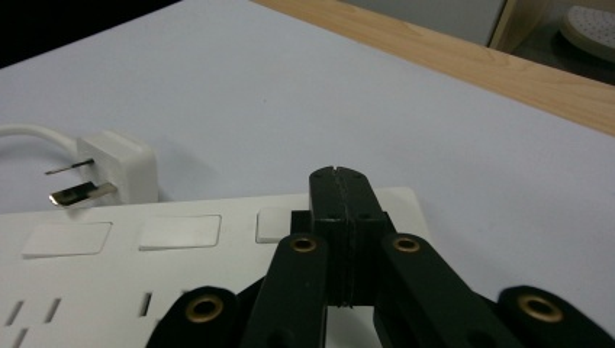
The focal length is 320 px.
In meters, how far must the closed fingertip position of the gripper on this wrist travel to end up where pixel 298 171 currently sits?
0.06

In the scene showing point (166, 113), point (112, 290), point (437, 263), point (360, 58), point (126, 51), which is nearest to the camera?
point (437, 263)

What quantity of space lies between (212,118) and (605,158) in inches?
8.77

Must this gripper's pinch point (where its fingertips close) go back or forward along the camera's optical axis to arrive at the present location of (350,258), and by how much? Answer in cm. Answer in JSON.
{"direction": "back", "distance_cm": 3.7}

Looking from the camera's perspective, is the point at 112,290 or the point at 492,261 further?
the point at 492,261

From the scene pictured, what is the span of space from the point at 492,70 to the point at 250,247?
251 millimetres

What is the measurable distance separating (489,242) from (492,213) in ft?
0.05

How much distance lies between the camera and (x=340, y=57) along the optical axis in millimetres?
244

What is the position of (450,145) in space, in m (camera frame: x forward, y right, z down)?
(0.176, 0.080, -0.016)

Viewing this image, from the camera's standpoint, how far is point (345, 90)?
0.707 feet

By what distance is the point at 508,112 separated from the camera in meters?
0.19

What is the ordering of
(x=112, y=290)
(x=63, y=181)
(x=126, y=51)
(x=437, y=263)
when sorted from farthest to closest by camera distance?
(x=126, y=51), (x=63, y=181), (x=112, y=290), (x=437, y=263)

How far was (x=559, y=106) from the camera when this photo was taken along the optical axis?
0.22 m

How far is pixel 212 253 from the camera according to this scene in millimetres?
113

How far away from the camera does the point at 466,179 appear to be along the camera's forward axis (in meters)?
0.16

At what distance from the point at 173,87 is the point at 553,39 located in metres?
1.73

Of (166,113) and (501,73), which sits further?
(501,73)

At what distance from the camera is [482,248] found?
13.5cm

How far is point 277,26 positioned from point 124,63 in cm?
13.4

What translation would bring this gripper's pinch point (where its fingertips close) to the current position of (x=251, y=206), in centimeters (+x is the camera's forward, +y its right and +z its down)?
(1.4, -3.1, 0.7)

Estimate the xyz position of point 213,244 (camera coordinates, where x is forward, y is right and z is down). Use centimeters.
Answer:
(11.5, -3.4, 2.6)

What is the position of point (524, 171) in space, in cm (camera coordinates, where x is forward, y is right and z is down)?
(16.1, 11.2, -0.1)

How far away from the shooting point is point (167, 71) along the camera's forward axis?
24.5 cm

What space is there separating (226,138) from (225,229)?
0.08 metres

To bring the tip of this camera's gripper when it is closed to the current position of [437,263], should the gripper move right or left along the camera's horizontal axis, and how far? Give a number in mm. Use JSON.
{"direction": "right", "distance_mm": 17}

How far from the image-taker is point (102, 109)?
0.715ft
